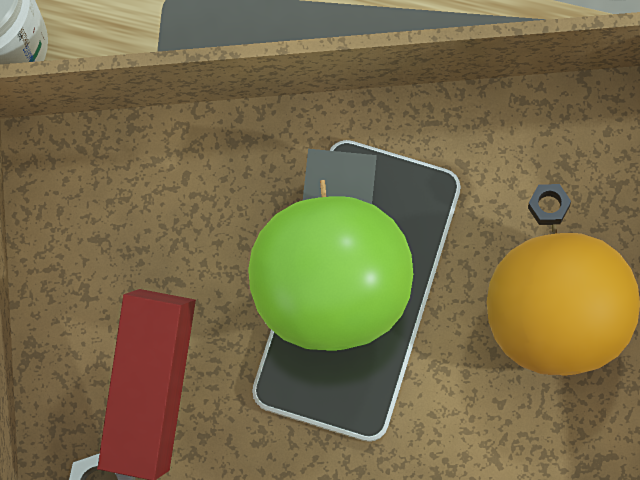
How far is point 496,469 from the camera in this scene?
107.8 centimetres

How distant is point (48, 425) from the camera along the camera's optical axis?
108.4 cm

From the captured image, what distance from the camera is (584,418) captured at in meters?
1.083

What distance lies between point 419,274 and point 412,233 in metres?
0.023

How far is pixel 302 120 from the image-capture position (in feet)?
3.679

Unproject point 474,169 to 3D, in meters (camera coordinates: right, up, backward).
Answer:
(0.085, 0.039, -1.114)

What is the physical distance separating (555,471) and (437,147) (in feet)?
0.620

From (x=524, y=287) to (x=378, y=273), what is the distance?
0.080 meters

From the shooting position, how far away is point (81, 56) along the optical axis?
1.134m

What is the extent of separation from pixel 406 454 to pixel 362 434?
0.027m

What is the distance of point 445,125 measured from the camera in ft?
3.675

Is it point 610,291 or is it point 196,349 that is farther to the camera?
point 196,349

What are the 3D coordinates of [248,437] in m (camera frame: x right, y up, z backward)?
(-0.038, -0.106, -1.082)

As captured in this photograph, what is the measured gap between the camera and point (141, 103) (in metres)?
1.117

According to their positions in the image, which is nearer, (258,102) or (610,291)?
(610,291)

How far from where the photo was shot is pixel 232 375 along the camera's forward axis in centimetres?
109.0

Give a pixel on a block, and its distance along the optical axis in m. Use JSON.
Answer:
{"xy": [146, 384], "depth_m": 1.026}
